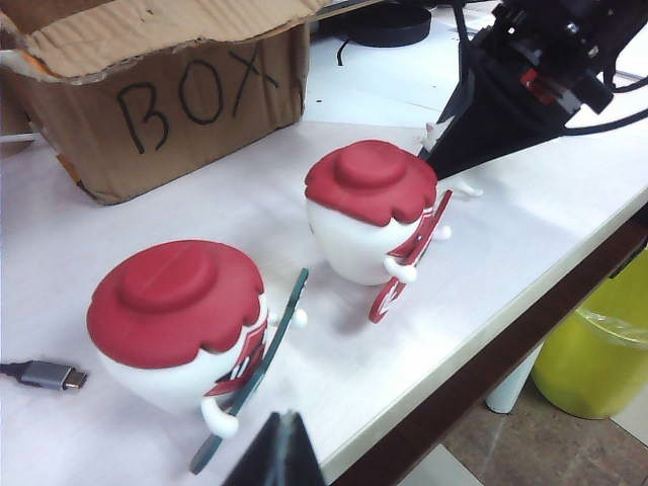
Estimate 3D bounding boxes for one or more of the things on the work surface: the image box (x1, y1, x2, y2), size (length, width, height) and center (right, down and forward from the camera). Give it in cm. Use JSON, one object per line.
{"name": "red and white figurine", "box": [87, 240, 268, 438], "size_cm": [6.1, 5.6, 7.5], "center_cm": [-5.3, 4.2, 19.0]}

